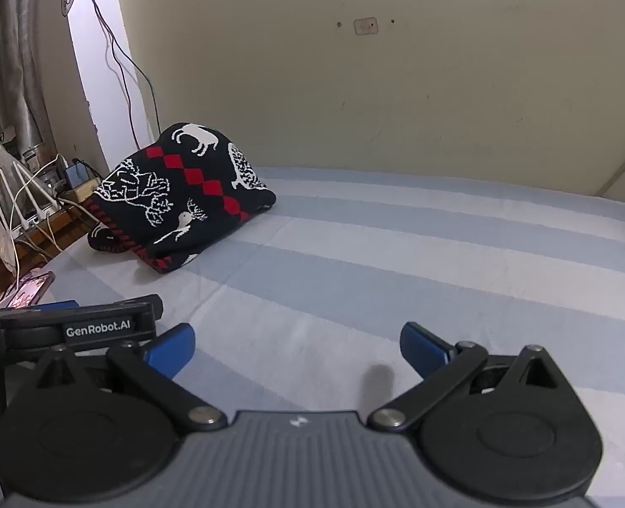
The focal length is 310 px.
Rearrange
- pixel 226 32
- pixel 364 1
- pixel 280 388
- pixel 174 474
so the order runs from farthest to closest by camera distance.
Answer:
pixel 226 32, pixel 364 1, pixel 280 388, pixel 174 474

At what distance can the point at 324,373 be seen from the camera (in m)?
0.156

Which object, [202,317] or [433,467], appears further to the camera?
[202,317]

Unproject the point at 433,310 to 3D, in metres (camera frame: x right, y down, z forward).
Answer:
(0.077, 0.036, 0.185)

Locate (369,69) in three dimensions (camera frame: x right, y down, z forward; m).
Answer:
(0.091, -0.283, 0.415)

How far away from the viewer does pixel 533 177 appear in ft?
1.164

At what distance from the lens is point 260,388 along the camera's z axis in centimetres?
15.3

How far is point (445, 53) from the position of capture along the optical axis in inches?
13.74

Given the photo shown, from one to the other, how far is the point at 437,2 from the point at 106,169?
82.6 cm

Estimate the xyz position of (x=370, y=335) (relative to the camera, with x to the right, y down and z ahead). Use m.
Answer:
(0.034, 0.047, 0.175)

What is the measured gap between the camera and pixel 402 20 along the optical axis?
0.347m

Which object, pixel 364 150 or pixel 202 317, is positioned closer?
pixel 202 317

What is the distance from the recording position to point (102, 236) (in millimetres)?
322

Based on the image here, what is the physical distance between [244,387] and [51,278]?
13.27 inches

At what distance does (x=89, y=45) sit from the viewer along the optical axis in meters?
0.559

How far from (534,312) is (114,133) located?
933 millimetres

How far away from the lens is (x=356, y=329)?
0.181 m

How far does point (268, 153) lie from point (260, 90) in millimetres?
124

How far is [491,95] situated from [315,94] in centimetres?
28.7

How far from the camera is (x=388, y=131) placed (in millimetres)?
457

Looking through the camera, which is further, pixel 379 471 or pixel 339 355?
pixel 339 355

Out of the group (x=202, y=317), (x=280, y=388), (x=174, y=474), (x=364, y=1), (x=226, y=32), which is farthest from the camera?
(x=226, y=32)

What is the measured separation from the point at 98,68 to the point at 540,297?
102.3 cm
